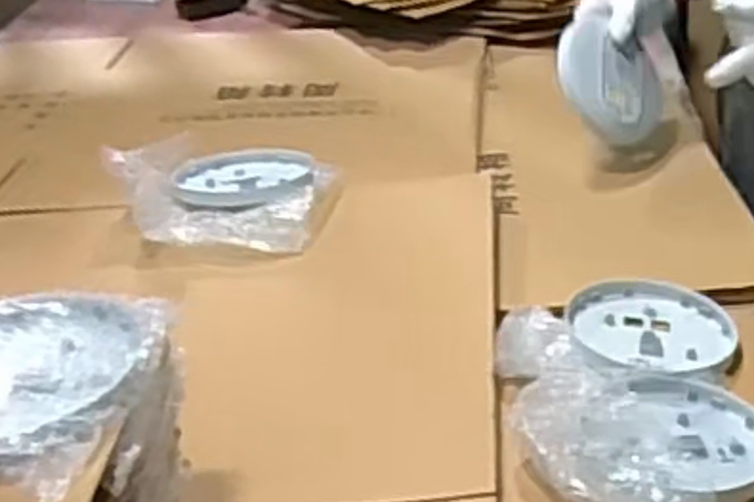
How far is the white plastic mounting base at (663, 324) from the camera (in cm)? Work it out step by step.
Endpoints: (564, 314), (739, 342)
Actual span ≈ 14.3 cm
Span in pixels = √((739 - 564)² + (342 - 314)²) = 177 px
Focal length ≈ 1100 px
Depth = focal length · actual span / span in pixels = 1100 · 14.3 / 177 = 88.9 cm
